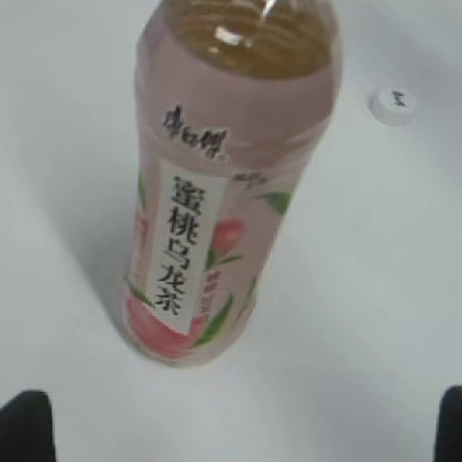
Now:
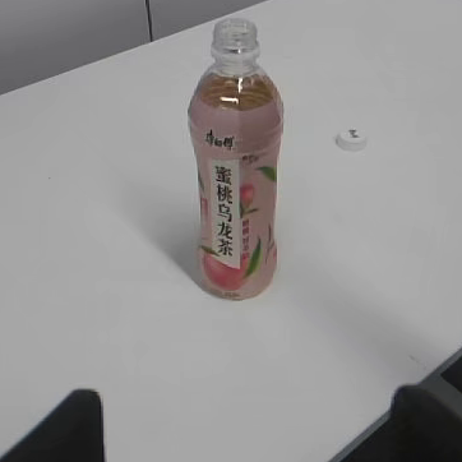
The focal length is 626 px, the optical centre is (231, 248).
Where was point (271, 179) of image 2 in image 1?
[279, 210]
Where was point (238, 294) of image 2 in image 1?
[176, 362]
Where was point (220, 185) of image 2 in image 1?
[177, 210]
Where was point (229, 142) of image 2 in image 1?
[213, 141]
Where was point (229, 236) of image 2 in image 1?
[178, 289]
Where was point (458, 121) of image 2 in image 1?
out of view
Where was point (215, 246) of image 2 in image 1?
[150, 294]
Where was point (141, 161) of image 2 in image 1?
[69, 73]
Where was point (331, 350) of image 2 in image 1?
out of view
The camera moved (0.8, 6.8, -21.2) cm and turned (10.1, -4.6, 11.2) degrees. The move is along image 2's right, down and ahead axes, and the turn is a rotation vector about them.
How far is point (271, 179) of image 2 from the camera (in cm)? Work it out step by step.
Match in image 1: (279, 210)
Lens distortion: small
Without the rotation = (279, 210) rotated by (-10.1, 4.6, -11.2) degrees = (332, 307)
Parallax in y = 307 - 179 = 128 px
Pixels from centre = 307 - 248 = 59 px
Depth = (focal length * move down - pixels from centre * move ahead) / parallax = (626 * 6.8 - 59 * (-21.2)) / 128 = (4256.8 - (-1250.8)) / 128 = 5507.6 / 128 = 43.0 cm
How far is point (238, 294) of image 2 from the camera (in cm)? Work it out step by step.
Match in image 1: (176, 362)
Lens distortion: small
Without the rotation = (176, 362) rotated by (-10.1, 4.6, -11.2) degrees = (260, 484)
Parallax in y = 484 - 294 = 190 px
Pixels from centre = 484 - 248 = 236 px
Depth = (focal length * move down - pixels from centre * move ahead) / parallax = (626 * 6.8 - 236 * (-21.2)) / 190 = (4256.8 - (-5003.2)) / 190 = 9260 / 190 = 48.7 cm
